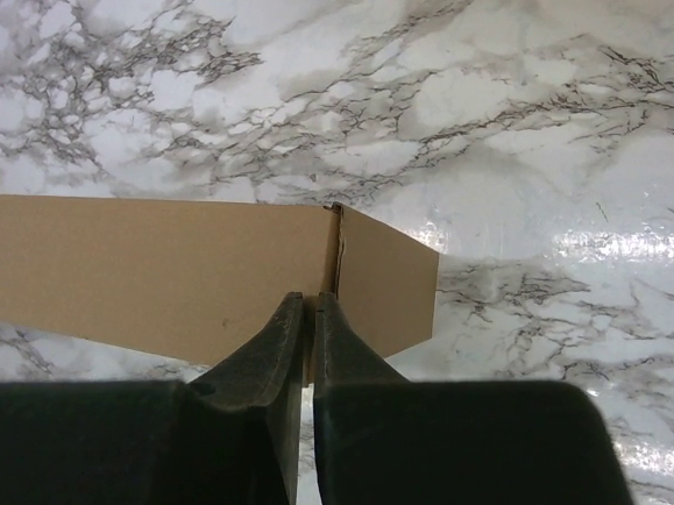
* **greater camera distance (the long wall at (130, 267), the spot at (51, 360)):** spot at (51, 360)
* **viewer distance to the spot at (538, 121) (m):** 0.302
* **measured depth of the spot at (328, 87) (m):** 0.363
